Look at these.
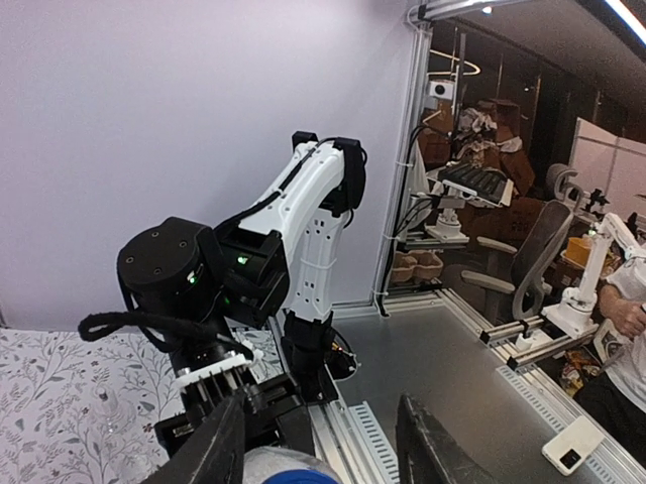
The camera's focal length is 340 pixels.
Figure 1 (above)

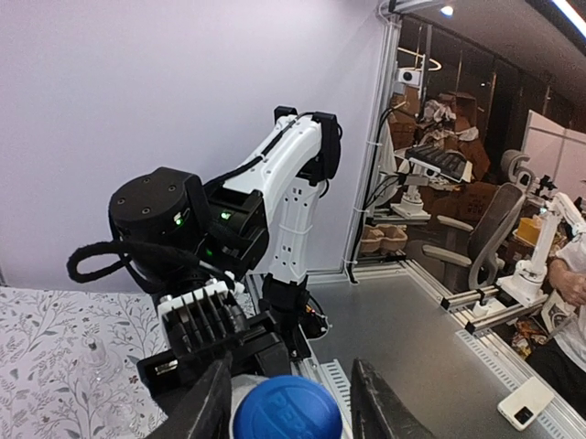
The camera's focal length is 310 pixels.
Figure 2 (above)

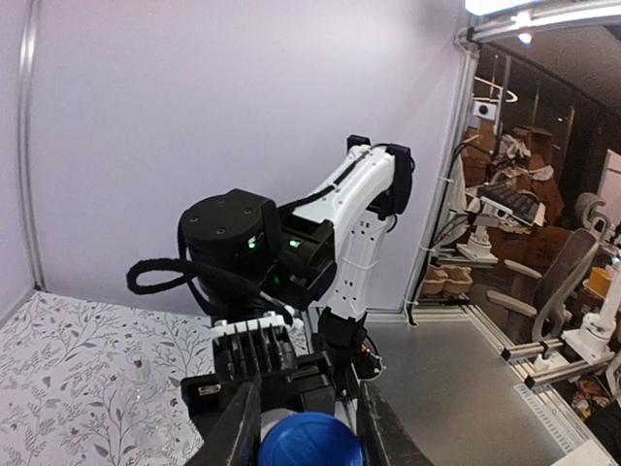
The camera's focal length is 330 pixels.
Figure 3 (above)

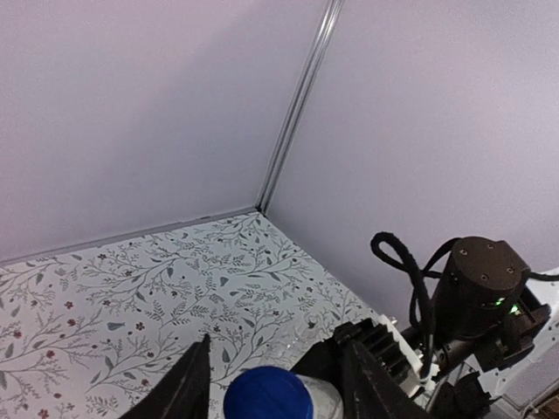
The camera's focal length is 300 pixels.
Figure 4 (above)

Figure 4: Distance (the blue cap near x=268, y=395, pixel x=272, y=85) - 75.2 cm.
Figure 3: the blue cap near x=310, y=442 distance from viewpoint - 6.4 cm.
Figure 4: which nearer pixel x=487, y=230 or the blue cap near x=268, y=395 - The blue cap near x=268, y=395.
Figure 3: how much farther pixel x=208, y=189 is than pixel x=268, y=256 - 44.8 cm.
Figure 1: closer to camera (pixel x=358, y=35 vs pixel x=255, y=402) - Pixel x=255, y=402.
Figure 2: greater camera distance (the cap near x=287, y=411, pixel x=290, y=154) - Pixel x=290, y=154.
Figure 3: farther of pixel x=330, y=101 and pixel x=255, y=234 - Pixel x=330, y=101.
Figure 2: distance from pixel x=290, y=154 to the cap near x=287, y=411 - 32.9 cm.
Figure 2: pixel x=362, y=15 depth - 63.1 cm.
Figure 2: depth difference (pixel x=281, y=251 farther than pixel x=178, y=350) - 43.2 cm.
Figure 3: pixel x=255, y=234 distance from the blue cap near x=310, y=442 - 16.1 cm.
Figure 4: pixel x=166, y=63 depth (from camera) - 50.6 cm.
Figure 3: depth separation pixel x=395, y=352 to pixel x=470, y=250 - 59.9 cm.
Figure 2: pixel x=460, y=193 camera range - 347.2 cm.
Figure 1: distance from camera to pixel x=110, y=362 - 57.8 cm.
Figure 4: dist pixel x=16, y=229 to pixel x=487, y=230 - 98.6 cm.
